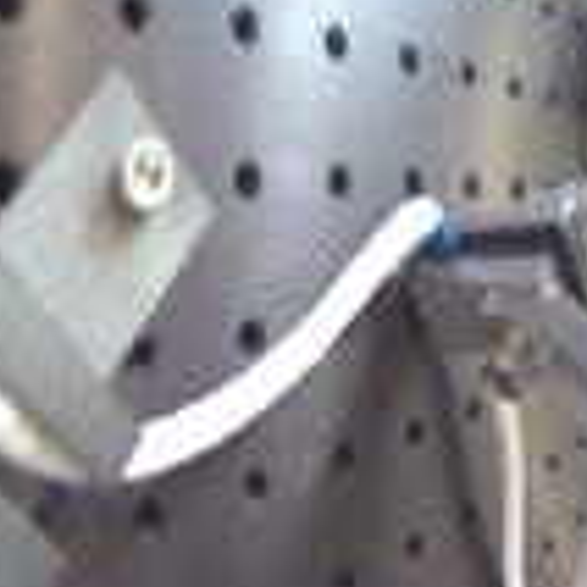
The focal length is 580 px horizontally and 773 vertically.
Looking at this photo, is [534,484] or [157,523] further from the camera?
[534,484]

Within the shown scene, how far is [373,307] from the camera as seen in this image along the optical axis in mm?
138

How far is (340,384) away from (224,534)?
0.122 ft

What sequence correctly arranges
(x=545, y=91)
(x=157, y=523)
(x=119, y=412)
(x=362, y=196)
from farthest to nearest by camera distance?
(x=545, y=91), (x=362, y=196), (x=157, y=523), (x=119, y=412)

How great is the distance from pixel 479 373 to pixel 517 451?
0.02 m

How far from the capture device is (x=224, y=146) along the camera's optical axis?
11.3cm

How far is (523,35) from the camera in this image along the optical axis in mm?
172

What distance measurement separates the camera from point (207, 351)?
0.11 metres

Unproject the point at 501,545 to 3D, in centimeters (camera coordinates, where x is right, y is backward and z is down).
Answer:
(6.7, -17.5, 6.2)

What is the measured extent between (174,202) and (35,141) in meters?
0.03

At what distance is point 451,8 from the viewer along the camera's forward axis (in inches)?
5.93

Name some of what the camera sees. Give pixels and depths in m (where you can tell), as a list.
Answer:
- perforated board (318, 91): 0.126 m
- metal clip (96, 240): 0.096 m
- cable (290, 351)

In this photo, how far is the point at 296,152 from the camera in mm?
123

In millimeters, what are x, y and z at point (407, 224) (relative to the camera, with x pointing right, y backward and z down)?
(24, -122, -11)

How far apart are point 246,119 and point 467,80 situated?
77mm

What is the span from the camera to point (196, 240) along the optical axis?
0.352 ft

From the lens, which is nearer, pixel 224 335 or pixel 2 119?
pixel 2 119

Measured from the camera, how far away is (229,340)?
0.380 ft
